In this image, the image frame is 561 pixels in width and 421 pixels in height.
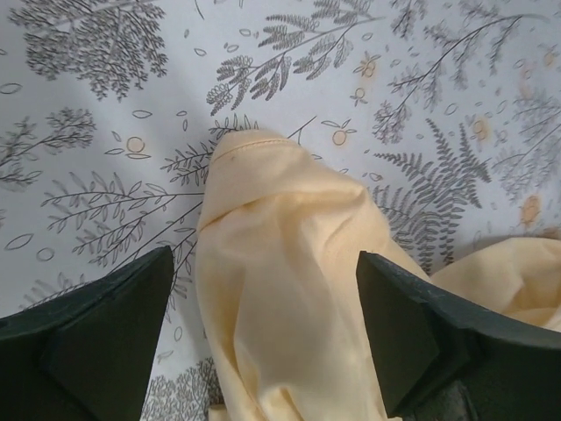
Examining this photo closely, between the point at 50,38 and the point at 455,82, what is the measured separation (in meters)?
0.22

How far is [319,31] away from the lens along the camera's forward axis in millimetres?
197

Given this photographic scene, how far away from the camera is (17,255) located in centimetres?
15.6

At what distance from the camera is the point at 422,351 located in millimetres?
88

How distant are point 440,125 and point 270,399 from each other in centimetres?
18.7

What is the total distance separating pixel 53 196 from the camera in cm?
15.9

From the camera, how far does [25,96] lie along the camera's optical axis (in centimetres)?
15.0

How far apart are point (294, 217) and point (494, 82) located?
17.9 centimetres

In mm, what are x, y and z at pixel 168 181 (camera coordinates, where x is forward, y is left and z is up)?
(177, 53, 14)

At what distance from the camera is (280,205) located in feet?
0.55

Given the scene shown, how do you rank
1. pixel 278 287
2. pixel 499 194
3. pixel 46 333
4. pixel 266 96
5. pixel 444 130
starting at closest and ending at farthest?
pixel 46 333
pixel 278 287
pixel 266 96
pixel 444 130
pixel 499 194

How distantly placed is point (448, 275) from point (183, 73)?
0.20m

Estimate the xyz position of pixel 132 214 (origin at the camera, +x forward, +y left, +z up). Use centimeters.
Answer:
(17.2, 6.9, -0.2)

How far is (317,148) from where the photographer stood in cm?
20.6

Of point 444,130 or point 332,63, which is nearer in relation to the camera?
point 332,63

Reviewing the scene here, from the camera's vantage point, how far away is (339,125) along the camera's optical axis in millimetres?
209

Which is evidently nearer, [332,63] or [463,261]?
[332,63]

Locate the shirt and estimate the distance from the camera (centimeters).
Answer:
(283, 254), 16.1 centimeters
